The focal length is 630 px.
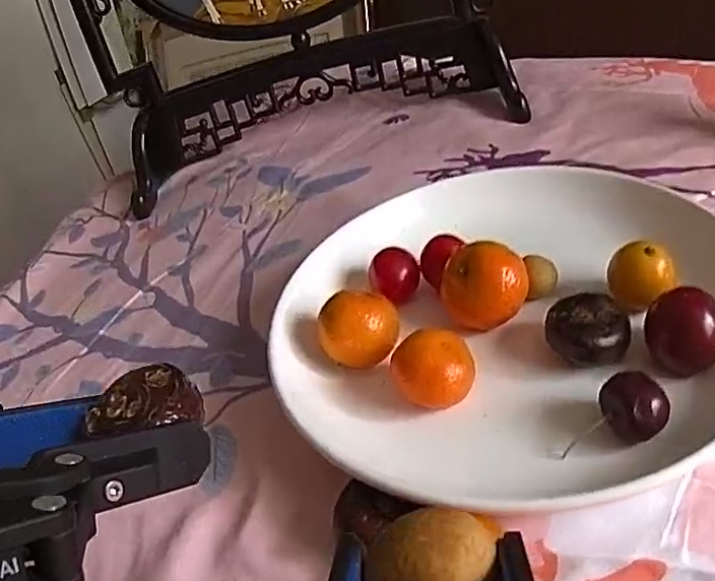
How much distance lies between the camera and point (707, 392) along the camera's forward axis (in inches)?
9.56

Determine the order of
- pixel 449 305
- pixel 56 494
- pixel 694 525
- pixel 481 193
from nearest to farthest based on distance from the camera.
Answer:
pixel 56 494
pixel 694 525
pixel 449 305
pixel 481 193

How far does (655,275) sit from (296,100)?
0.439 m

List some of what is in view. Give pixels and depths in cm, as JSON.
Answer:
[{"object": "white plate", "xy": [647, 474], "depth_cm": 19.5}, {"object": "cherry", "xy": [634, 405], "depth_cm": 22.8}, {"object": "tan longan", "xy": [434, 568], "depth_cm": 10.0}]

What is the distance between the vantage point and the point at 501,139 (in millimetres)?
514

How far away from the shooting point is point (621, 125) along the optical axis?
49.9 centimetres

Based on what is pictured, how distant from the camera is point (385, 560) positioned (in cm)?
10.4

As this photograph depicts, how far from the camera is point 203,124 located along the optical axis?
626 mm

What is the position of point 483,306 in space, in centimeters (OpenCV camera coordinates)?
(6.1, 0.7, 30.1)

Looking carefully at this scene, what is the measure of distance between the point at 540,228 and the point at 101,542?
30.7 cm

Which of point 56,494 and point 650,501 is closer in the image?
point 56,494

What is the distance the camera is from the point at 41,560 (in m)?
0.093

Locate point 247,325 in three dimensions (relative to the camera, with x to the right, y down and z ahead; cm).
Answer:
(-6.9, 2.1, 38.6)

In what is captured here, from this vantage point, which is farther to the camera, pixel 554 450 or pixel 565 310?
pixel 565 310

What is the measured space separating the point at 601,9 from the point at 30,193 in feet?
4.257

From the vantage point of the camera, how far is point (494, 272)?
299 mm

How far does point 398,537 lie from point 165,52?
1623mm

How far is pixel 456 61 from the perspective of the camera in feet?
1.952
